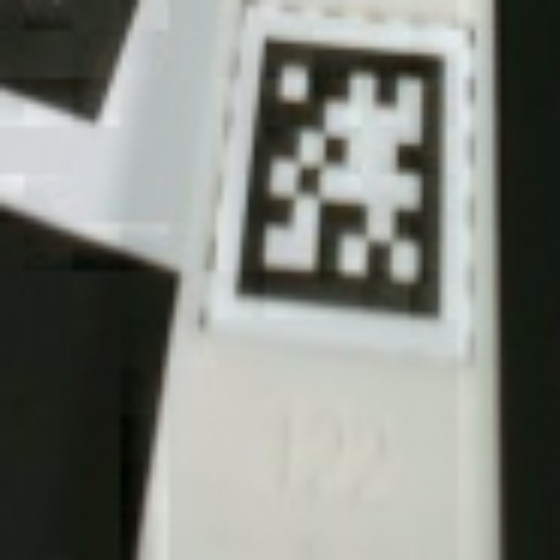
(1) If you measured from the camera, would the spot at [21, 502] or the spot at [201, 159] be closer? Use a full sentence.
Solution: Of the spot at [201, 159] and the spot at [21, 502], the one nearer the lens is the spot at [201, 159].
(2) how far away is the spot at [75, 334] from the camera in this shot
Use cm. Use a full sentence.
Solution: The z-distance from the camera to the spot at [75, 334] is 12.7 centimeters.
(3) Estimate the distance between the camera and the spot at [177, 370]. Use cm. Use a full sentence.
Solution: The camera's distance to the spot at [177, 370] comes out to 8.8 centimeters.
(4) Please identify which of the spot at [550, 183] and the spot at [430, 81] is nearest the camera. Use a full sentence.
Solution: The spot at [550, 183] and the spot at [430, 81] differ in depth, and the closer of them is the spot at [430, 81].
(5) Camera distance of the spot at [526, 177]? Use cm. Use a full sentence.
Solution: In camera coordinates, the spot at [526, 177] has a depth of 13.2 centimeters.
